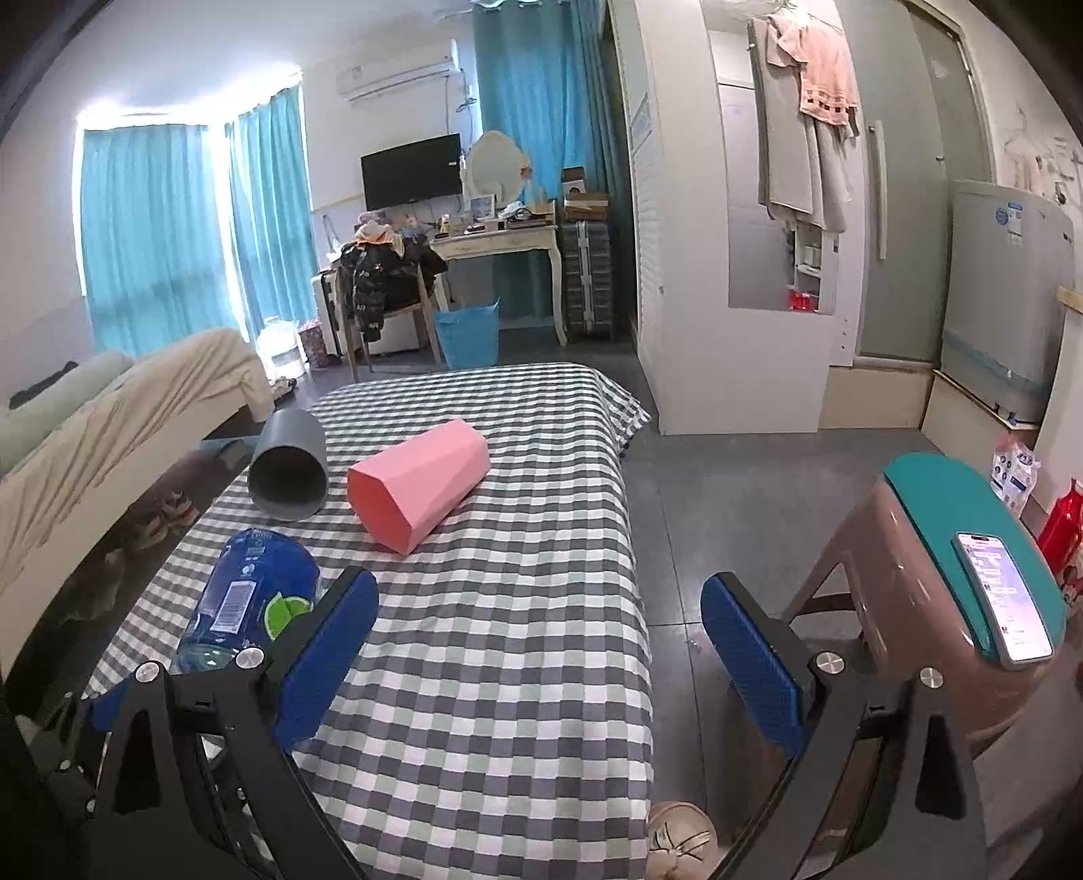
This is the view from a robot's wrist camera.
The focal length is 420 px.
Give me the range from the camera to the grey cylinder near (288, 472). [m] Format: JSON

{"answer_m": 0.348}

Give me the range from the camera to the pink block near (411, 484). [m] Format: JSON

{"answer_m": 0.251}

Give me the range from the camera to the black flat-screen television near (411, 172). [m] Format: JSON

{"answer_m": 2.224}

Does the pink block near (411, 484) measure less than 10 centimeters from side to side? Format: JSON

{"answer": true}

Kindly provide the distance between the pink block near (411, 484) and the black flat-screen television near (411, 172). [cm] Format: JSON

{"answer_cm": 284.1}

